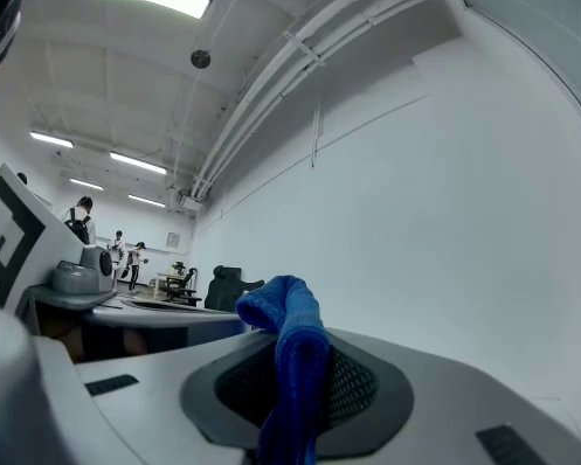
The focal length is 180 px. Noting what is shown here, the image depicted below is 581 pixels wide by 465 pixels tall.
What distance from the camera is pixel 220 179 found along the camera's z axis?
12.634ft

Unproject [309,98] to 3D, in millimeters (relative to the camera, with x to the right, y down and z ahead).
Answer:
(201, -1610, 1817)

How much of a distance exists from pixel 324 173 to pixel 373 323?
3.366ft

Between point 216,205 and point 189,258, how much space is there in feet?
7.145

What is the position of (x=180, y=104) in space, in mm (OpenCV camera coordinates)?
(-1920, -2210, 2415)

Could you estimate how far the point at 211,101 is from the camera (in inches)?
97.66

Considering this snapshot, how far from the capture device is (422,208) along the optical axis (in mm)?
664

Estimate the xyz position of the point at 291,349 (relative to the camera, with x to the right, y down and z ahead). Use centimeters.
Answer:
(0.0, 5.8, 7.7)

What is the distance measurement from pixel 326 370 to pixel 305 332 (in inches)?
1.11

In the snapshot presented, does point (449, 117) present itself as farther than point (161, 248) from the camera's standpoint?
No

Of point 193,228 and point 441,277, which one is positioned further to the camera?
point 193,228

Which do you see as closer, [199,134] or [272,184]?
[272,184]

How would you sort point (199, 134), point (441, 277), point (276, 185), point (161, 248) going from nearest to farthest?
point (441, 277) < point (276, 185) < point (199, 134) < point (161, 248)

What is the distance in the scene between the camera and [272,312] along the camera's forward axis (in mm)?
100

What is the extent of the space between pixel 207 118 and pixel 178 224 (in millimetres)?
3505

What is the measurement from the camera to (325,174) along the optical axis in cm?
123.3

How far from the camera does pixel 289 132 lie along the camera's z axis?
1904 mm

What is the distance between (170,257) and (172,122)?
12.037 ft

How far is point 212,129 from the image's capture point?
118.26 inches

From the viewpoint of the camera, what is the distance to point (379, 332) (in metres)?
0.657

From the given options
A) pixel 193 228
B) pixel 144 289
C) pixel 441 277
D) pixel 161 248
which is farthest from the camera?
pixel 193 228

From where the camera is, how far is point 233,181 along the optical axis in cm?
302.7

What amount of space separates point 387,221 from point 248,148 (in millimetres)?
2844
